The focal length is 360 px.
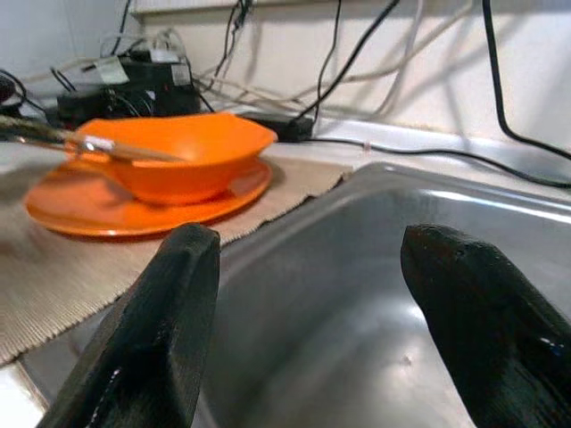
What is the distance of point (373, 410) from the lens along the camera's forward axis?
0.34 m

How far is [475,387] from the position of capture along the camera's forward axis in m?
0.07

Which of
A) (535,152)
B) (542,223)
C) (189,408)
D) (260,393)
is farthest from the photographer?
(535,152)

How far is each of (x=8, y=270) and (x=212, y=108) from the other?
537 millimetres

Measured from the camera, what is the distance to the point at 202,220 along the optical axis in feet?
0.95

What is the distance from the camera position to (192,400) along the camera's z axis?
0.07 metres

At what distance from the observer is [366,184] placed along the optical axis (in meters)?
0.40

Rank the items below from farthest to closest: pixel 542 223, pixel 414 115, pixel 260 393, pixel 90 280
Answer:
pixel 414 115 → pixel 542 223 → pixel 260 393 → pixel 90 280

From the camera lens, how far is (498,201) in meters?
0.36

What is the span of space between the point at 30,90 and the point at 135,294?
81.0 cm

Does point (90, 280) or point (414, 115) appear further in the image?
point (414, 115)

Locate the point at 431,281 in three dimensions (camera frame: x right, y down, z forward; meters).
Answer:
(0.036, 0.017, 0.087)

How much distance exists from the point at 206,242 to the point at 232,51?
0.64 meters

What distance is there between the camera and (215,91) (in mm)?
698

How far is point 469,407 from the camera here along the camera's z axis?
7.4 cm

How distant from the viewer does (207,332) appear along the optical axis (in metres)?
0.09

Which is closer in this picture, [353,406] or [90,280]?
[90,280]

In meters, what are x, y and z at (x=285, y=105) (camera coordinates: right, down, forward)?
(0.001, -0.180, 0.595)

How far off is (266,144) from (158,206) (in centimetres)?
11.5

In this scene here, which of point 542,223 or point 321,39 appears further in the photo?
point 321,39

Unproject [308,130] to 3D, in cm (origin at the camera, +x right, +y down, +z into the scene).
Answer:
(3.5, -12.7, 55.0)

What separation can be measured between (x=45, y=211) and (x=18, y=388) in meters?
0.19

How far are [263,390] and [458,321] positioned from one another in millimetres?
274
